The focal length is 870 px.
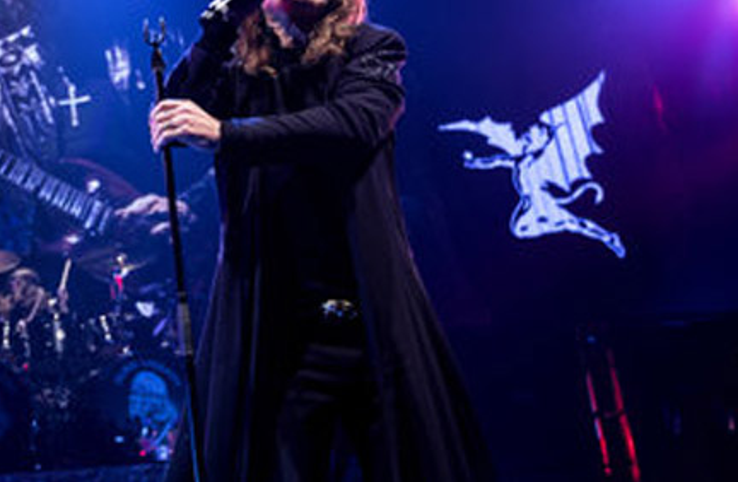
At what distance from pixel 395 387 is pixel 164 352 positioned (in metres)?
4.30

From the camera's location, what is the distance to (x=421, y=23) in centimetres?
849

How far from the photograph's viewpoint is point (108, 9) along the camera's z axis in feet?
25.8

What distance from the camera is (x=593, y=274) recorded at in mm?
7895

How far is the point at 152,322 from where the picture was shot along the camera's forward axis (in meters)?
6.13

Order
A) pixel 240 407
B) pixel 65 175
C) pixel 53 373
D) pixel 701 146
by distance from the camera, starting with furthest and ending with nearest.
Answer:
pixel 701 146
pixel 65 175
pixel 53 373
pixel 240 407

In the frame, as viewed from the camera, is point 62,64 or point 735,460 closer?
point 735,460

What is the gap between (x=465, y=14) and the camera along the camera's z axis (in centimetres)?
855

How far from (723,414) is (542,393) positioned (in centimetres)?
114

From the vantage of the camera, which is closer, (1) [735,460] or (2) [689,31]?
(1) [735,460]

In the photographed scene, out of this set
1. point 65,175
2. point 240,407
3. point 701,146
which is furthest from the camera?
point 701,146

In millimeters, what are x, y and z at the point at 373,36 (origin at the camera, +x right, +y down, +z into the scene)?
(-2, -435, 1960)

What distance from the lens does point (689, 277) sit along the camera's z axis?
7.93 meters

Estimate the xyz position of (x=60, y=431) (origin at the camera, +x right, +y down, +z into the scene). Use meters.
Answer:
(-1.87, 1.15, 4.98)

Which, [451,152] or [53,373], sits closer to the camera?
[53,373]

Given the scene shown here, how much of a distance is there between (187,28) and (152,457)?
453cm

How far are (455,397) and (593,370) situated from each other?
15.4ft

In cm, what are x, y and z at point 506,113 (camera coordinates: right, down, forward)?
(116, -110, 826)

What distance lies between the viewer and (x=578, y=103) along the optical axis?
8.42 meters

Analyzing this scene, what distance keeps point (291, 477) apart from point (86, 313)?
4.90 meters

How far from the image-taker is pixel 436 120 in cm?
807

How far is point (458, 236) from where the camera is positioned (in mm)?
7695

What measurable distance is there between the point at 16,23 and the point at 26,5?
19 cm
